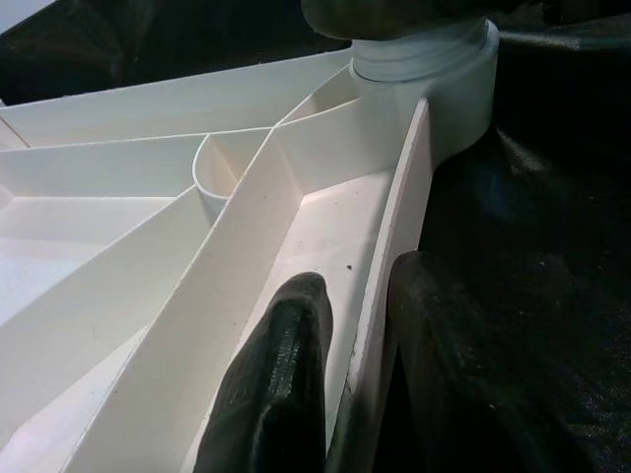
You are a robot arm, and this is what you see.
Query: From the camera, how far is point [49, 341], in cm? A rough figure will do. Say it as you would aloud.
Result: fifteen centimetres
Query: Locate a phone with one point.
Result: phone not visible
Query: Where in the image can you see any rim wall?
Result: [378, 285]
